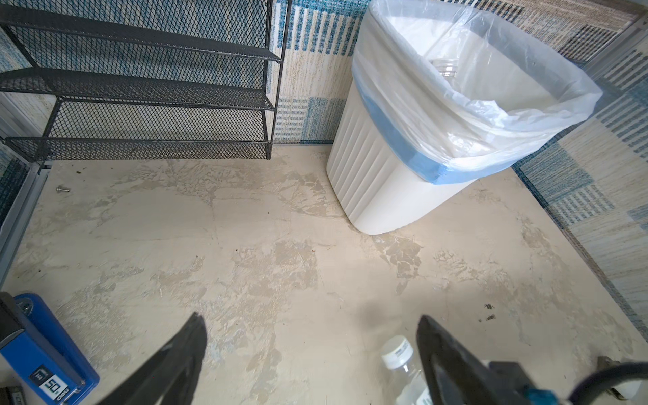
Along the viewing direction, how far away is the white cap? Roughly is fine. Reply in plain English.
That's 32 cm.
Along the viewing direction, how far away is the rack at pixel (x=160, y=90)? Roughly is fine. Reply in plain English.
That's 39 cm.
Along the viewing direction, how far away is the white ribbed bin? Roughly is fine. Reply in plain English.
That's 34 cm.
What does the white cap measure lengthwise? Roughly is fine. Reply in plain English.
Somewhere around 4 cm.
